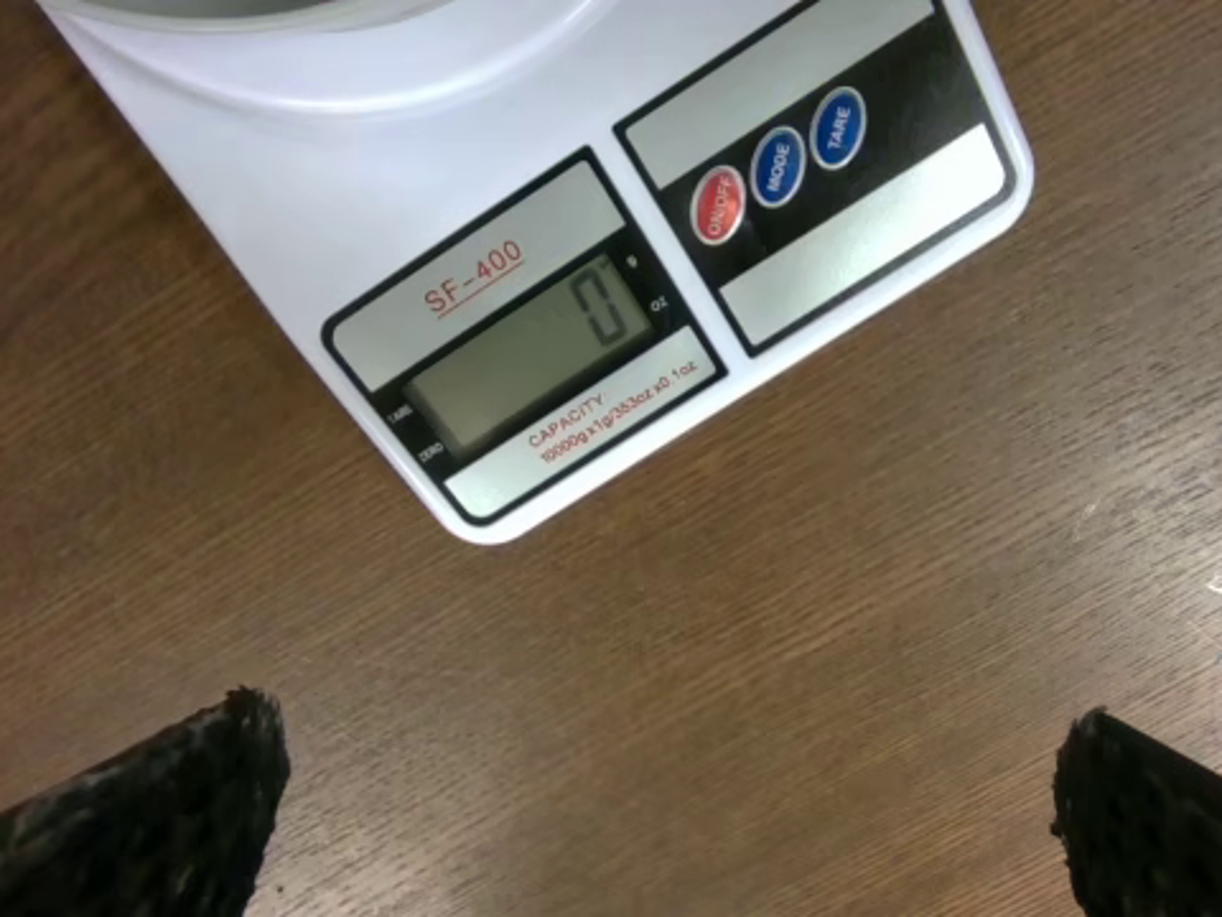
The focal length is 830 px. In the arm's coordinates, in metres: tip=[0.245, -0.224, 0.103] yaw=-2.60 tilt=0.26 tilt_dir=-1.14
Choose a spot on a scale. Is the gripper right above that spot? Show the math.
Scale: pixel (563, 205)
Going straight down, the gripper lands at: (668, 504)
Error right in the picture ≈ -0.023 m
Error up in the picture ≈ 0.069 m
Picture right, in the arm's axes = (cos(yaw), sin(yaw)) = (cos(-2.60), sin(-2.60)) = (-0.857, -0.516)
Picture up, in the arm's axes = (-sin(yaw), cos(yaw)) = (0.516, -0.857)
Move = error right × picture right + error up × picture up = -0.023 × (-0.857, -0.516) + 0.069 × (0.516, -0.857) = (0.055, -0.047) m
New position = tip + move = (0.245, -0.224) + (0.055, -0.047) = (0.300, -0.271) m
Length of the move = √(0.055² + (-0.047)²) = 0.072 m
Lined up (within 0.02 m)? 0.072 ≥ 0.02, so no
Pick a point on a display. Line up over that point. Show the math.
Display: pixel (579, 327)
Going straight down, the gripper lands at: (668, 504)
Error right in the picture ≈ -0.020 m
Error up in the picture ≈ 0.045 m
Picture right, in the arm's axes = (cos(yaw), sin(yaw)) = (cos(-2.60), sin(-2.60)) = (-0.857, -0.516)
Picture up, in the arm's axes = (-sin(yaw), cos(yaw)) = (0.516, -0.857)
Move = error right × picture right + error up × picture up = -0.020 × (-0.857, -0.516) + 0.045 × (0.516, -0.857) = (0.040, -0.028) m
New position = tip + move = (0.245, -0.224) + (0.040, -0.028) = (0.285, -0.252) m
Length of the move = √(0.040² + (-0.028)²) = 0.049 m
Lined up already (within 0.02 m)? 0.049 ≥ 0.02, so no
